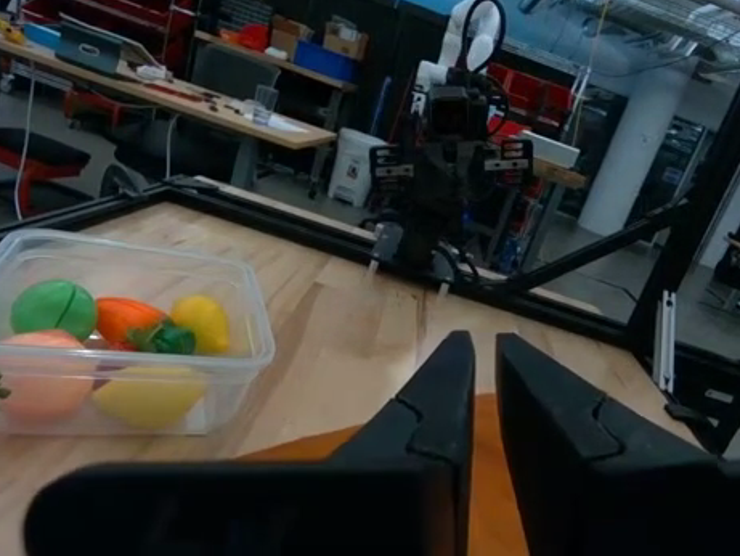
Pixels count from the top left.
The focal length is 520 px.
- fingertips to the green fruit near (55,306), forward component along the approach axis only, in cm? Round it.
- About 22 cm, forward only.
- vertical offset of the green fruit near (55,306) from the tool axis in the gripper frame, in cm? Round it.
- The gripper should go 8 cm down.
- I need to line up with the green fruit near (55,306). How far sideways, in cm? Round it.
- 27 cm left, more or less.
